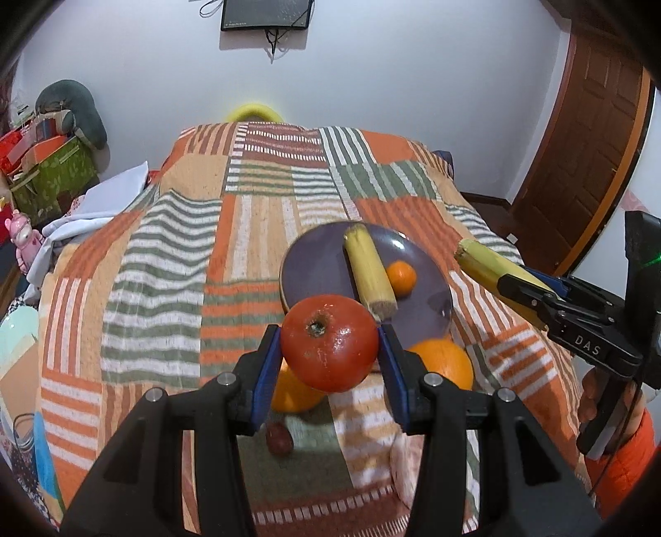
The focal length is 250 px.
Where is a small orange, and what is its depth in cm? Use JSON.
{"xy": [403, 276], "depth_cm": 26.5}
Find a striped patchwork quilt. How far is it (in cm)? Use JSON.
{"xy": [170, 291], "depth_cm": 22.7}
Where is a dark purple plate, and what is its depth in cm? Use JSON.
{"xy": [315, 265], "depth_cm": 27.9}
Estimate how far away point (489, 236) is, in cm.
40.9
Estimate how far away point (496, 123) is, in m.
1.302
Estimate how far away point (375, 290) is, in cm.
23.8
